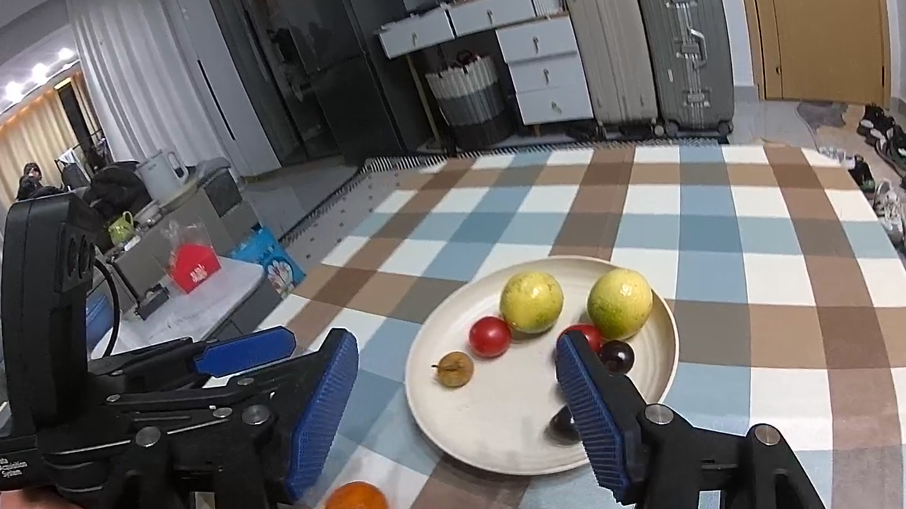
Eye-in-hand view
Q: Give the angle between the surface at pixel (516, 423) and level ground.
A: around 1°
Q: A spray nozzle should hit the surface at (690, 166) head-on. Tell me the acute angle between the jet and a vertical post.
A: around 0°
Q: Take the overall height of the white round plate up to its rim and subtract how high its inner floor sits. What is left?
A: around 23 millimetres
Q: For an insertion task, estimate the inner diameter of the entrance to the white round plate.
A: around 185 millimetres
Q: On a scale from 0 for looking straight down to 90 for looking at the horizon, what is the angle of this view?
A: around 57°
